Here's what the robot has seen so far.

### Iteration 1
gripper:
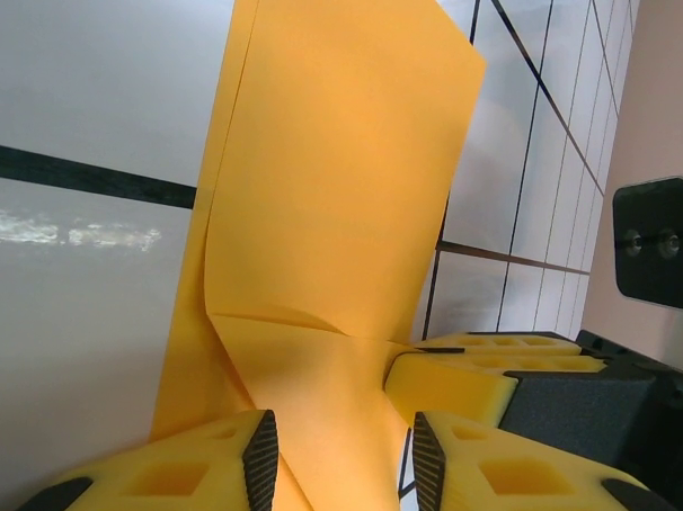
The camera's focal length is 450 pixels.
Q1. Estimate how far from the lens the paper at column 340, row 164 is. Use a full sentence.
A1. From where the picture was taken, the paper at column 340, row 164 is about 11.2cm away.


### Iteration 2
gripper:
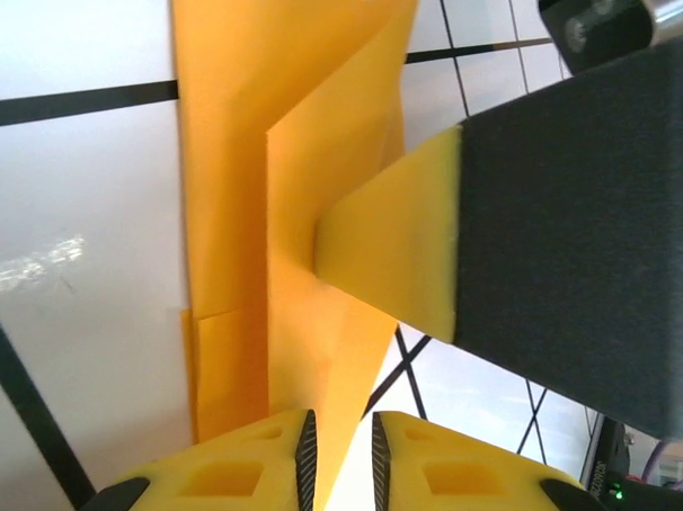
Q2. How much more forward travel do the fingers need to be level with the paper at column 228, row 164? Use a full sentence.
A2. Depth-wise, along the approach, the paper at column 228, row 164 lies in front of the fingers by 3.5cm.

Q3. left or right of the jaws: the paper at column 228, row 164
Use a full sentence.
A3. To center on the paper at column 228, row 164, the arm must translate left.


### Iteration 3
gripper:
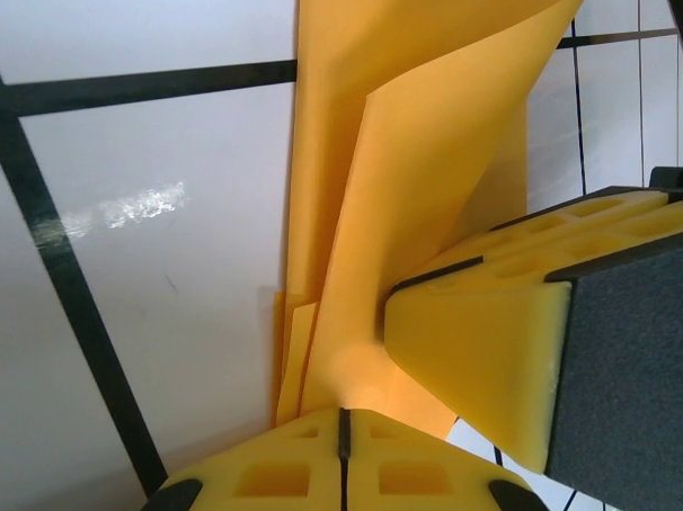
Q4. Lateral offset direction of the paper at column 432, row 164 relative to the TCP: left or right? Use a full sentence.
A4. Measured against the claw, the paper at column 432, row 164 lies right.


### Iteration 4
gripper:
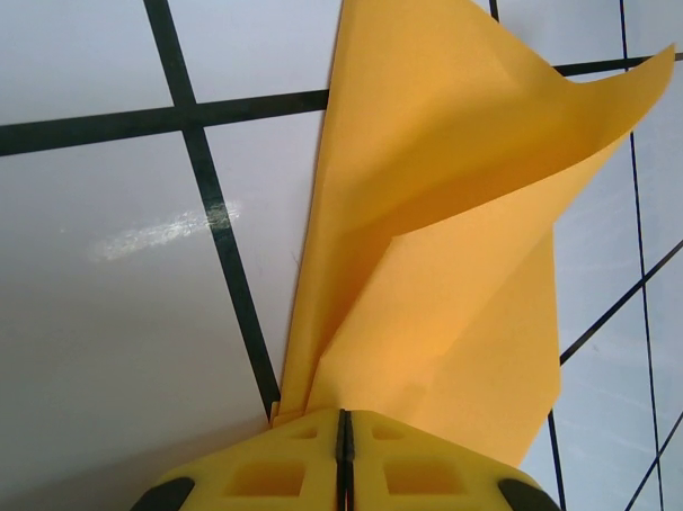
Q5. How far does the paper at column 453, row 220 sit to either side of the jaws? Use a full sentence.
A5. The arm's lateral step to align the jaws with the paper at column 453, row 220 is 2.4cm right.

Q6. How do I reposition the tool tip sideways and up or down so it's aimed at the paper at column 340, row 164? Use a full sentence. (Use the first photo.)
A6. Before approaching the paper at column 340, row 164, the arm must first move 0.1cm left and 4.6cm up.

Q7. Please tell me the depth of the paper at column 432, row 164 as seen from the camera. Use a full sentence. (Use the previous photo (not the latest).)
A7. The range from the camera to the paper at column 432, row 164 is 9.9cm.

